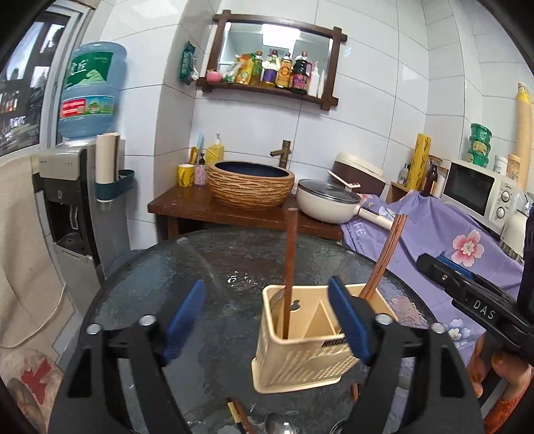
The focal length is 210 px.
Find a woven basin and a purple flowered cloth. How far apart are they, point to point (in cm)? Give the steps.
Woven basin: at (242, 184), depth: about 73.4 cm
Purple flowered cloth: at (436, 228), depth: about 71.1 cm
Gap across the image: about 89.7 cm
Depth gap = 73.4 - 71.1 = 2.3 cm
Distance = sqrt(gap across the image^2 + depth gap^2) = sqrt(89.7^2 + 2.3^2) = 89.7 cm
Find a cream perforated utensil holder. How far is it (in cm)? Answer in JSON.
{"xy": [314, 358], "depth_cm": 16.9}
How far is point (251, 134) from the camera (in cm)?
105.5
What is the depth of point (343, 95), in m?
0.95
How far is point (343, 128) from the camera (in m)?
1.04
